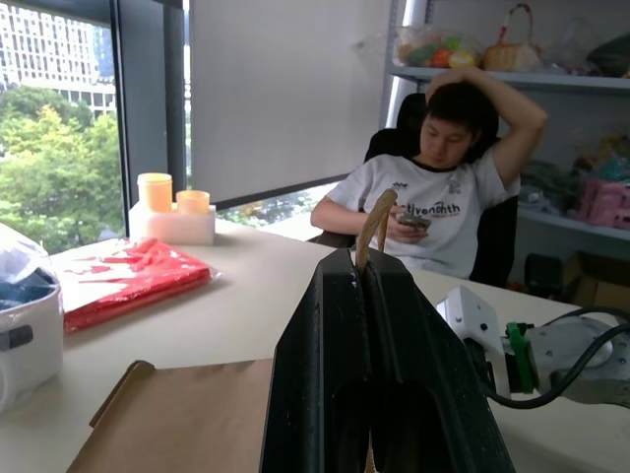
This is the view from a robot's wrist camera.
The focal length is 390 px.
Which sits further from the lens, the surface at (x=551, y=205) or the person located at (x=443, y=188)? the surface at (x=551, y=205)
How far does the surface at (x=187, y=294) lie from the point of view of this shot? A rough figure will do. 22 in
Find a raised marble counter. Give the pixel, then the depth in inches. raised marble counter not found
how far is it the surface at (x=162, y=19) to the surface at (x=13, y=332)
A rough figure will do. 33 in
